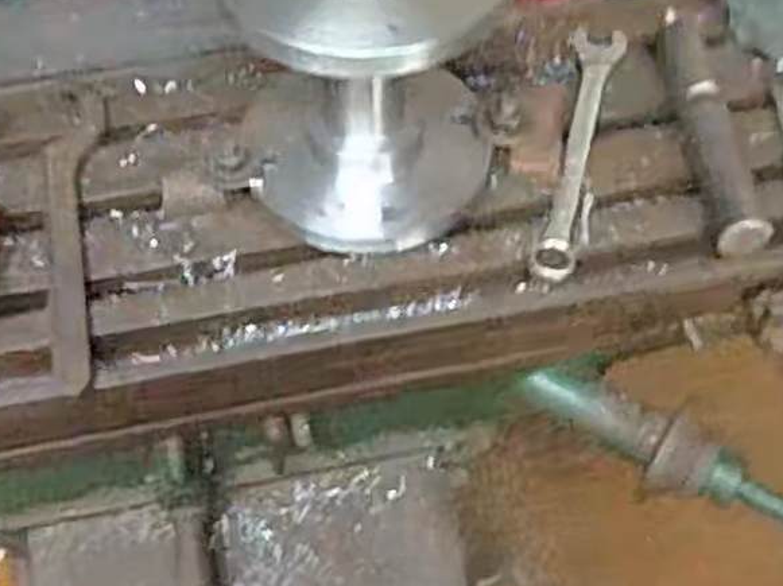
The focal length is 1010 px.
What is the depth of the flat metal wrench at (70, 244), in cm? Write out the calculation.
Edge pixels: (84, 92), (66, 395)
True size across the line of sight: about 19.3 cm
Size in the image = sqrt((84 - 66)^2 + (395 - 92)^2) = 304 px
Distance = focal length * true size / size in the image = 1010 * 19.3 / 304 = 64.1 cm
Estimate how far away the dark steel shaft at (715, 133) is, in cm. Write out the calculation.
Edge pixels: (667, 10), (749, 253)
True size across the line of sight: about 16.7 cm
Size in the image = sqrt((749 - 667)^2 + (253 - 10)^2) = 256 px
Distance = focal length * true size / size in the image = 1010 * 16.7 / 256 = 65.9 cm
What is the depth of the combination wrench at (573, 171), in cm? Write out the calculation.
Edge pixels: (601, 39), (553, 283)
True size across the line of sight: about 16.6 cm
Size in the image = sqrt((601 - 553)^2 + (283 - 39)^2) = 249 px
Distance = focal length * true size / size in the image = 1010 * 16.6 / 249 = 67.3 cm
